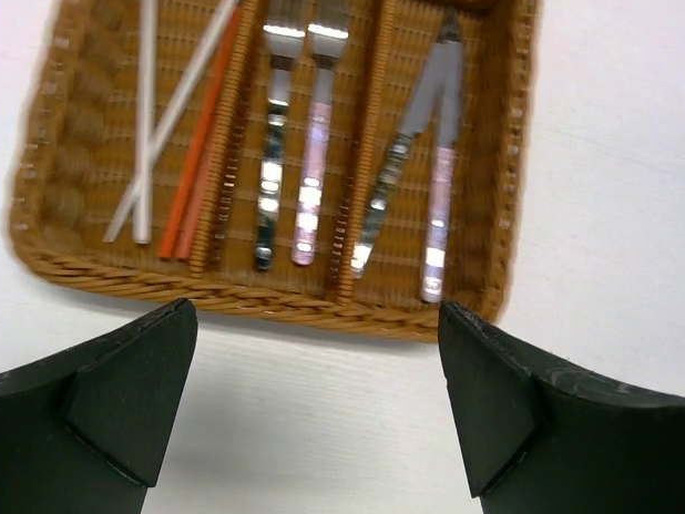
Question: Let me check the distance from the spot at <594, 270> to the spot at <616, 396>.
[a] 996 mm
[b] 337 mm
[c] 580 mm
[d] 1711 mm
Answer: b

Question: Work out how far the spot at <184, 62> is from the camera's viewpoint.
[a] 505 mm
[b] 304 mm
Answer: b

Question: How far away does the spot at <511, 347> sit from the point where this was shot?
[a] 68 mm
[b] 99 mm
Answer: b

Question: How much distance separates the camera from the spot at <616, 396>?
[a] 68 mm
[b] 103 mm
Answer: a

Question: Give me the depth of the spot at <272, 453>.
[a] 174 mm
[b] 299 mm
Answer: b

Question: Along the viewing direction, how far away is the spot at <83, 482>?
[a] 82 mm
[b] 146 mm
Answer: a

Question: Estimate the distance from the camera to the spot at <207, 299>.
[a] 129 mm
[b] 240 mm
Answer: b

